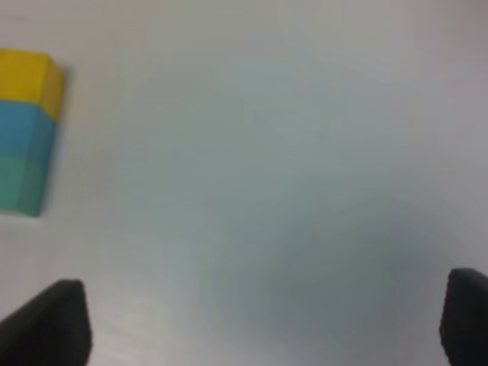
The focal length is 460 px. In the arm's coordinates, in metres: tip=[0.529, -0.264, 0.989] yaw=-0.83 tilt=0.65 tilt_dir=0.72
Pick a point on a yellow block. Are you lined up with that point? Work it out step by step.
Yellow block: pixel (31, 78)
Spot straight below the gripper: (241, 304)
Offset right in the image ≈ -0.160 m
Offset up in the image ≈ 0.167 m
Image right, in the arm's axes = (cos(yaw), sin(yaw)) = (cos(-0.83), sin(-0.83)) = (0.675, -0.738)
Image up, in the arm's axes = (-sin(yaw), cos(yaw)) = (0.738, 0.675)
Move = offset right * image right + offset up * image up = -0.160 * (0.675, -0.738) + 0.167 * (0.738, 0.675) = (0.015, 0.231) m
Target = tip + move = (0.529, -0.264) + (0.015, 0.231) = (0.544, -0.033) m
Distance to move = sqrt(0.015^2 + 0.231^2) = 0.231 m
Lined up (within 0.02 m)? 0.231 >= 0.02, so no
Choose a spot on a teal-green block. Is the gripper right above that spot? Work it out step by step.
Teal-green block: pixel (23, 175)
Spot straight below the gripper: (241, 304)
Offset right in the image ≈ -0.160 m
Offset up in the image ≈ 0.092 m
Image right, in the arm's axes = (cos(yaw), sin(yaw)) = (cos(-0.83), sin(-0.83)) = (0.675, -0.738)
Image up, in the arm's axes = (-sin(yaw), cos(yaw)) = (0.738, 0.675)
Move = offset right * image right + offset up * image up = -0.160 * (0.675, -0.738) + 0.092 * (0.738, 0.675) = (-0.040, 0.180) m
Target = tip + move = (0.529, -0.264) + (-0.040, 0.180) = (0.489, -0.084) m
Distance to move = sqrt((-0.040)^2 + 0.180^2) = 0.184 m
Lined up (within 0.02 m)? 0.184 >= 0.02, so no
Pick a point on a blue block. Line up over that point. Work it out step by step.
Blue block: pixel (27, 130)
Spot straight below the gripper: (241, 304)
Offset right in the image ≈ -0.159 m
Offset up in the image ≈ 0.127 m
Image right, in the arm's axes = (cos(yaw), sin(yaw)) = (cos(-0.83), sin(-0.83)) = (0.675, -0.738)
Image up, in the arm's axes = (-sin(yaw), cos(yaw)) = (0.738, 0.675)
Move = offset right * image right + offset up * image up = -0.159 * (0.675, -0.738) + 0.127 * (0.738, 0.675) = (-0.014, 0.203) m
Target = tip + move = (0.529, -0.264) + (-0.014, 0.203) = (0.515, -0.061) m
Distance to move = sqrt((-0.014)^2 + 0.203^2) = 0.203 m
Lined up already (within 0.02 m)? 0.203 >= 0.02, so no
